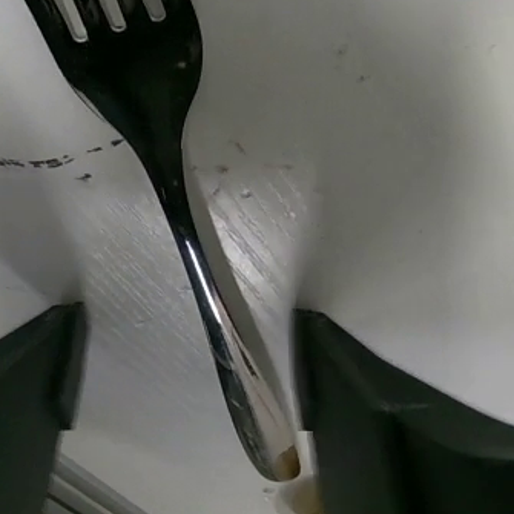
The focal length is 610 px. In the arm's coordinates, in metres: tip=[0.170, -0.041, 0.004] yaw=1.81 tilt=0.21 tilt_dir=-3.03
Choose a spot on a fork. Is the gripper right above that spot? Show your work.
Fork: at (140, 65)
Where the gripper would land: (184, 317)
Gap right in the picture ≈ -0.005 m
Gap up in the picture ≈ 0.066 m
Picture right, in the arm's axes = (cos(yaw), sin(yaw)) = (cos(1.81), sin(1.81)) = (-0.237, 0.972)
Picture up, in the arm's axes = (-sin(yaw), cos(yaw)) = (-0.972, -0.237)
Move = gap right × picture right + gap up × picture up = -0.005 × (-0.237, 0.972) + 0.066 × (-0.972, -0.237) = (-0.063, -0.021) m
New position = tip + move = (0.170, -0.041) + (-0.063, -0.021) = (0.107, -0.062) m
Length of the move = √((-0.063)² + (-0.021)²) = 0.066 m
Lined up (within 0.02 m)? 0.066 ≥ 0.02, so no
